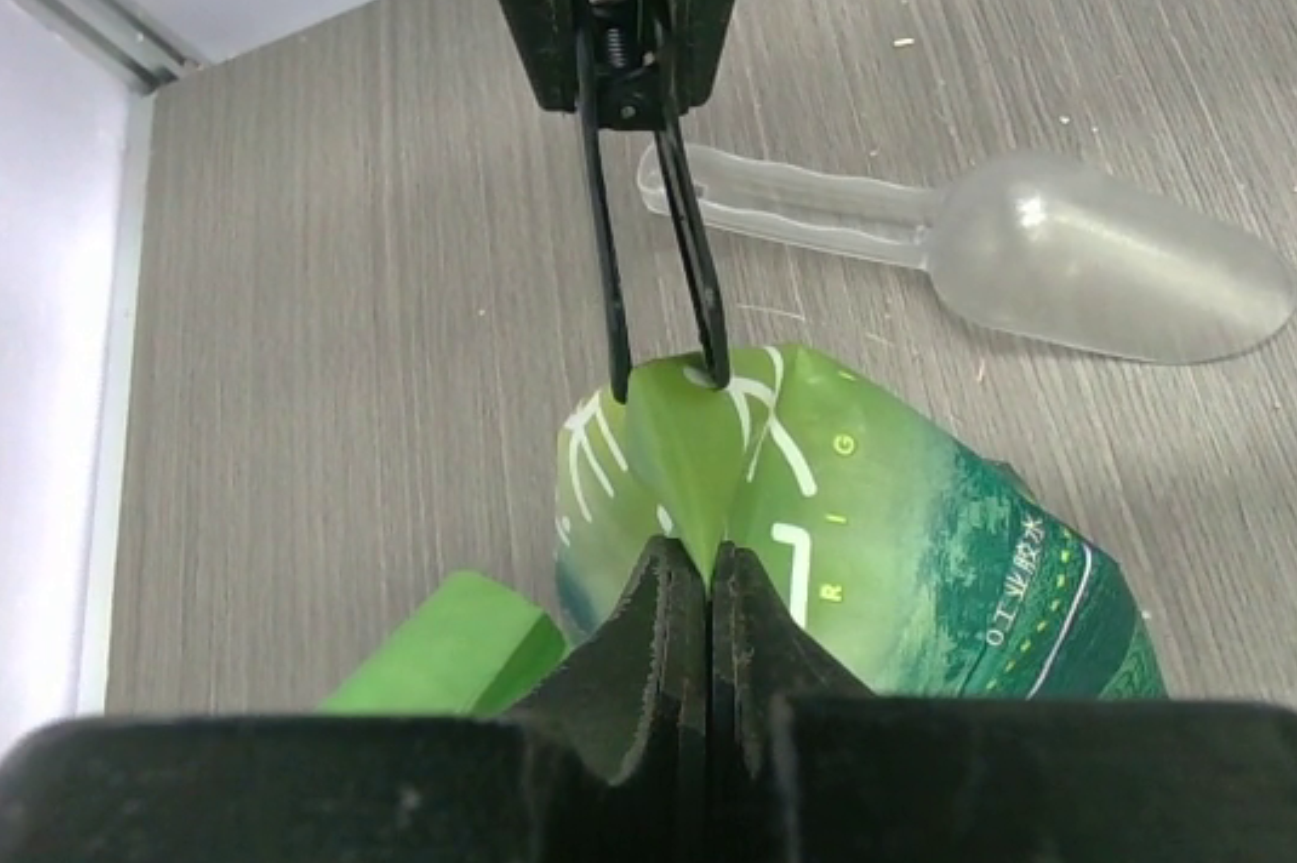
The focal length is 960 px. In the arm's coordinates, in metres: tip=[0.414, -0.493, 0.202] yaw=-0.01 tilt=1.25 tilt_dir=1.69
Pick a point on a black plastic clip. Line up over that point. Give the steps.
Black plastic clip: pixel (624, 52)
Where the gripper would land: (900, 686)
Offset right in the picture: about 0.000 m
Offset up in the picture: about 0.071 m
Picture right, in the arm's axes = (cos(yaw), sin(yaw)) = (cos(-0.01), sin(-0.01)) = (1.000, -0.010)
Picture up, in the arm's axes = (-sin(yaw), cos(yaw)) = (0.010, 1.000)
Move = offset right * picture right + offset up * picture up = 0.000 * (1.000, -0.010) + 0.071 * (0.010, 1.000) = (0.001, 0.071) m
Target = tip + move = (0.414, -0.493) + (0.001, 0.071) = (0.415, -0.422) m
Distance to move = sqrt(0.001^2 + 0.071^2) = 0.071 m
Lined up before moving (within 0.02 m)? 0.071 >= 0.02, so no
